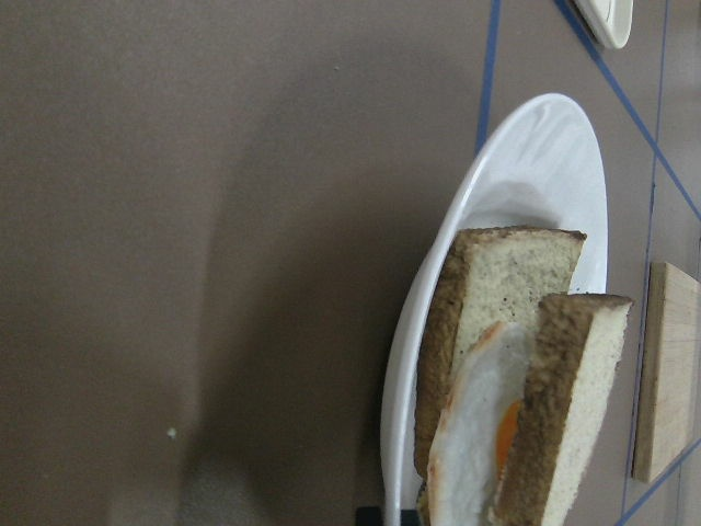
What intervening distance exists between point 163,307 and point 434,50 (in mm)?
156

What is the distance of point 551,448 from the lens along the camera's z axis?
0.530ft

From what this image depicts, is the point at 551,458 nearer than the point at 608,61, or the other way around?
the point at 551,458

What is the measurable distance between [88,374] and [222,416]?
4.1 cm

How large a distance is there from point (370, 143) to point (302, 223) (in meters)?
0.045

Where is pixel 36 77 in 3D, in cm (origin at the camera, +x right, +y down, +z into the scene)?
(-6.5, -3.9, 10.4)

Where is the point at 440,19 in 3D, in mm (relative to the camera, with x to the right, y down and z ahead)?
(38, -105, 216)

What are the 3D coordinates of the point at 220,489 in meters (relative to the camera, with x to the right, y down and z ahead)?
(-0.037, 0.063, 0.144)

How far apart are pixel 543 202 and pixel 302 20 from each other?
14.2 cm

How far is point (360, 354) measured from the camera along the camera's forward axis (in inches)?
7.39

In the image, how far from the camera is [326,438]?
0.578 ft

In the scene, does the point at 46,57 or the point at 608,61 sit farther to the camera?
the point at 608,61

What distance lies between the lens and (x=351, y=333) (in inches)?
7.19

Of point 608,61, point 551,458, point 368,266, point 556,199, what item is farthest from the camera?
point 608,61

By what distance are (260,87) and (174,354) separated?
7.8 cm

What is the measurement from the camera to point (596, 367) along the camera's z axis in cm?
17.3

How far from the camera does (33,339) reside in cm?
10.6

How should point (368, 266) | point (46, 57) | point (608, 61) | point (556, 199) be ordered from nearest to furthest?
point (46, 57), point (368, 266), point (556, 199), point (608, 61)

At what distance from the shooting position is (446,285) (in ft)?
0.569

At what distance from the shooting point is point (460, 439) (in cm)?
16.8

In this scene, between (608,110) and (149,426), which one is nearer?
(149,426)

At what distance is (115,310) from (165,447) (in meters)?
0.039

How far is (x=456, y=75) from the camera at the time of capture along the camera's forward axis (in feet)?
0.747
